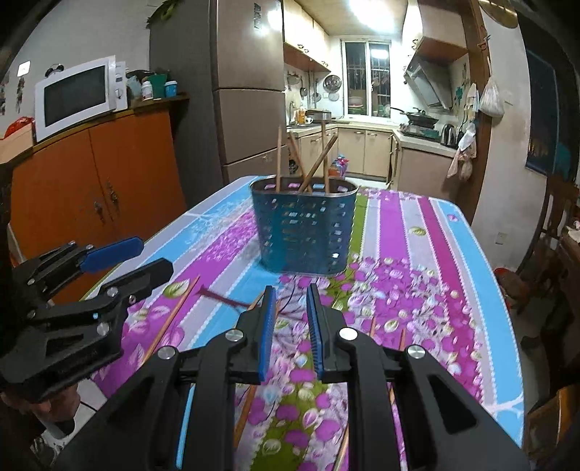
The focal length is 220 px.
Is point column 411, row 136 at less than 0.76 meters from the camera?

no

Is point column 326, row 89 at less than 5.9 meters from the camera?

yes

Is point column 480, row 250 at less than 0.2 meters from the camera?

no

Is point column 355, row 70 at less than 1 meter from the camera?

no

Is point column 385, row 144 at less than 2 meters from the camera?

no

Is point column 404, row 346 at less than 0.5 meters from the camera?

yes

